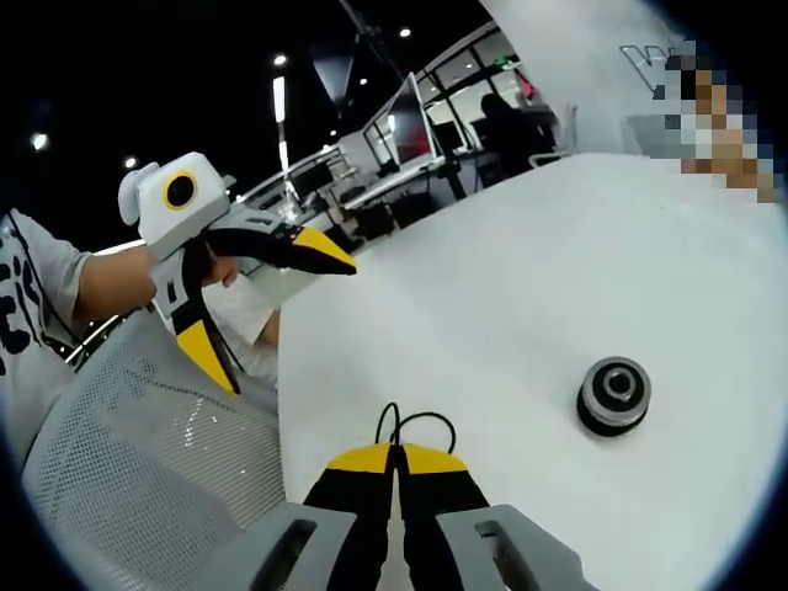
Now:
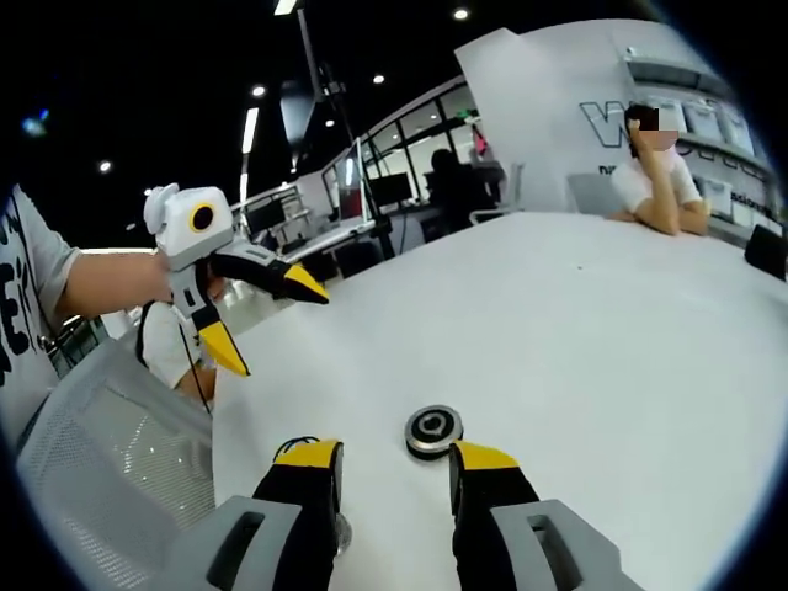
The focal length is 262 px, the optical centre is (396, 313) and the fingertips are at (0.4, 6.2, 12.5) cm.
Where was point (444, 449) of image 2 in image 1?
[636, 418]
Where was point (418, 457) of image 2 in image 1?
[595, 432]
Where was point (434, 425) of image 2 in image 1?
[622, 385]
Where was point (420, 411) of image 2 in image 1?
[599, 366]
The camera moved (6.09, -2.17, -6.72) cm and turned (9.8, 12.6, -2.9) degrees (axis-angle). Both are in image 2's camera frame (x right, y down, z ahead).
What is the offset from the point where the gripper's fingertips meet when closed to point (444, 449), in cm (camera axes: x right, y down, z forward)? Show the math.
Match in image 1: (636, 418)
Lens distortion: too large to triangulate
Depth: about 15.6 cm
Right of the camera: about 3.2 cm
Down from the camera: about 9.0 cm
Offset = (right, down, depth) - fingertips = (3.2, 9.0, 15.6) - (0.4, 6.2, 12.5) = (2.8, 2.8, 3.1) cm
Between the fingers? no
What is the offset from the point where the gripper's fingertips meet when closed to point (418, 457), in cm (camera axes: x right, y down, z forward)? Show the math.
Match in image 1: (595, 432)
Lens distortion: too large to triangulate
Depth: about 16.7 cm
Right of the camera: about 1.5 cm
Down from the camera: about 10.3 cm
Offset = (right, down, depth) - fingertips = (1.5, 10.3, 16.7) - (0.4, 6.2, 12.5) = (1.1, 4.1, 4.2) cm
Between the fingers? no
